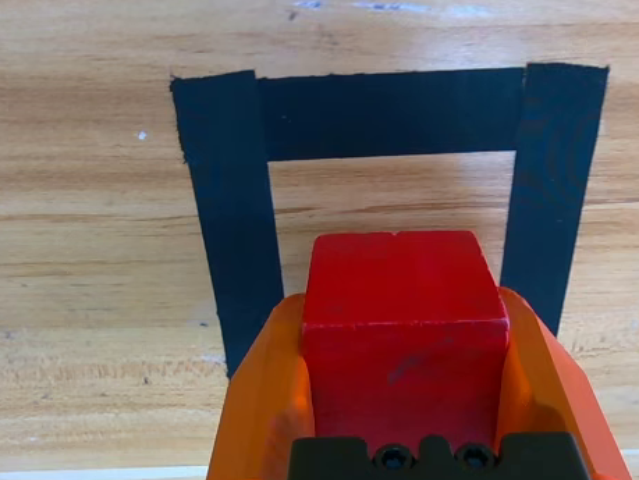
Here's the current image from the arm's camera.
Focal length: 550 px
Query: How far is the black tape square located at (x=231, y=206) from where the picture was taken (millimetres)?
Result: 146 millimetres
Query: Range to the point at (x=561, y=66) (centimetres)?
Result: 12.6 centimetres
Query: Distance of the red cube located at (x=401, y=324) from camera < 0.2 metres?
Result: Yes
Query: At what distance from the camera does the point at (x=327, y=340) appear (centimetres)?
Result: 10.4 centimetres
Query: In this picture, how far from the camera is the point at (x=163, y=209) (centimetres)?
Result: 14.8 centimetres
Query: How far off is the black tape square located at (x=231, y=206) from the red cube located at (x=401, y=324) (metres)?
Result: 0.064 metres
